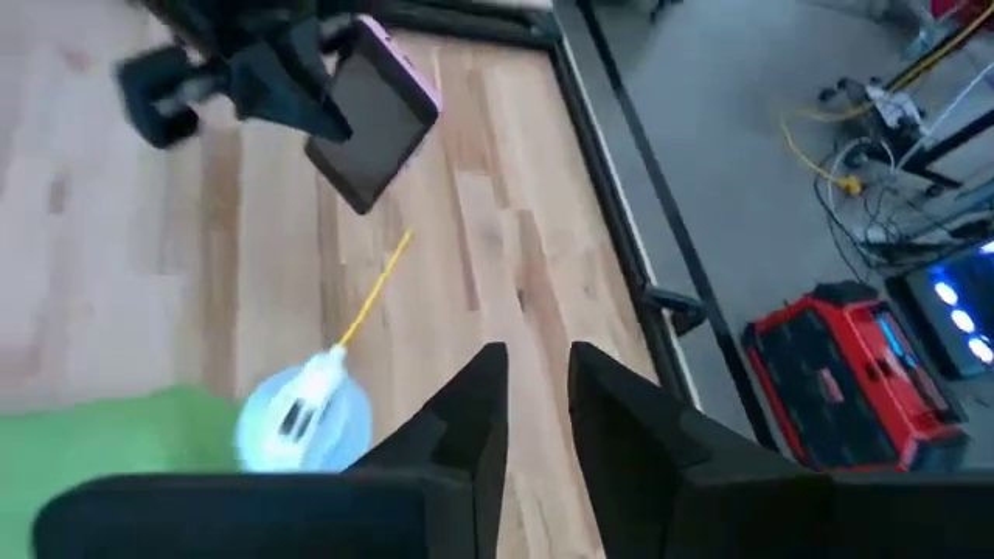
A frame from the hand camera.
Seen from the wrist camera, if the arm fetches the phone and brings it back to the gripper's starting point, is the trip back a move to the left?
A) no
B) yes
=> A) no
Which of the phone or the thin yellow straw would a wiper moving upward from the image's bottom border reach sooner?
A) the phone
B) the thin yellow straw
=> B) the thin yellow straw
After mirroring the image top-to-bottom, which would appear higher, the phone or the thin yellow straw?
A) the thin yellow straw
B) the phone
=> A) the thin yellow straw
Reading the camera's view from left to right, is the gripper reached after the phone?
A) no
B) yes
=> B) yes
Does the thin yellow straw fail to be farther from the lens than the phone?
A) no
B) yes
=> A) no
